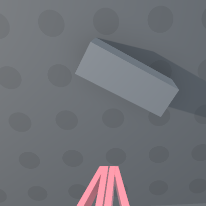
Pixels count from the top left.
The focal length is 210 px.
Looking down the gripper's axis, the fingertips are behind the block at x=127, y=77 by 12 centimetres.
